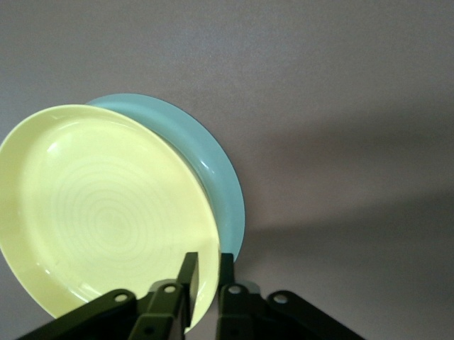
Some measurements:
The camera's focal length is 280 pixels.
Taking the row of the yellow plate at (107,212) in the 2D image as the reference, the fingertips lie below it.
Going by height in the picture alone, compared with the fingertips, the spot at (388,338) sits lower.
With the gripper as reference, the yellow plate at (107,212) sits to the left.
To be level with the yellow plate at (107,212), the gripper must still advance 0.04 m.
